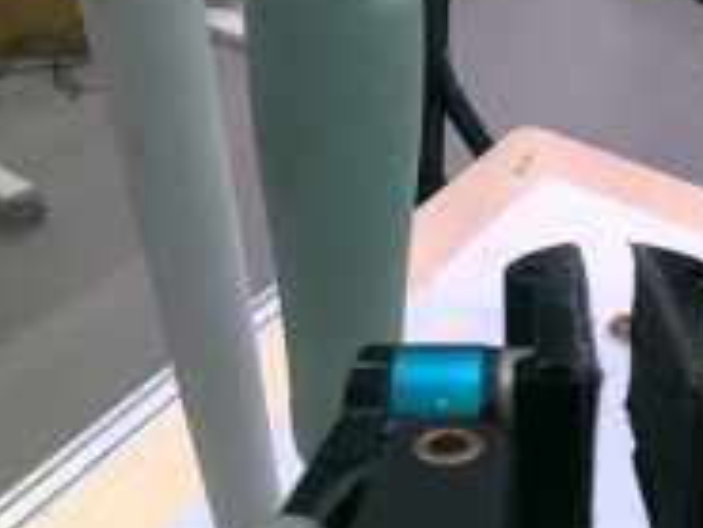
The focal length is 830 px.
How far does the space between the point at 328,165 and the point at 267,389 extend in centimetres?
46.8

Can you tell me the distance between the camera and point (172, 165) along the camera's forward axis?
152 millimetres

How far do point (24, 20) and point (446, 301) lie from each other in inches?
76.64

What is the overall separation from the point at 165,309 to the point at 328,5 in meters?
0.086

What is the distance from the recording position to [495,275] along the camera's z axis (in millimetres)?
656

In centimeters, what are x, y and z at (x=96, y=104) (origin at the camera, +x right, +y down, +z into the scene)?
(-58.3, -37.8, 212.5)

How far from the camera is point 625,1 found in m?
2.620

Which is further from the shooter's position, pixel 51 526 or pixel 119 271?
pixel 119 271

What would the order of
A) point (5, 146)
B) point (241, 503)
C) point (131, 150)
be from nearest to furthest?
point (131, 150) < point (241, 503) < point (5, 146)

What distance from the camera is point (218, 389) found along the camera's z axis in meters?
0.189

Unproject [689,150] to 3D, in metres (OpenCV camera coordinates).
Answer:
(0.830, -0.284, 1.921)

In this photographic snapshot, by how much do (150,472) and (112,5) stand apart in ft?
1.457

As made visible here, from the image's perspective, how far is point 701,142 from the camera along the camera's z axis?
1950mm

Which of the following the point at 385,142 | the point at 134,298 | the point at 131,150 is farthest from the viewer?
the point at 134,298

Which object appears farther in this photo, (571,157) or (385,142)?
(571,157)

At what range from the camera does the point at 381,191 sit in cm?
13.3

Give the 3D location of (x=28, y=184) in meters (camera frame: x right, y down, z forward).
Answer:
(-0.606, -0.153, 1.756)

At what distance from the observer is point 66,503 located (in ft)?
1.749

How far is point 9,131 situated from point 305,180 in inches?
81.29

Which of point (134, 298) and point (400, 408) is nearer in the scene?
point (400, 408)

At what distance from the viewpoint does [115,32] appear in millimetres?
139

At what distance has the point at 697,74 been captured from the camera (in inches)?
87.86

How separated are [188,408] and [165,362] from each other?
1.304 metres
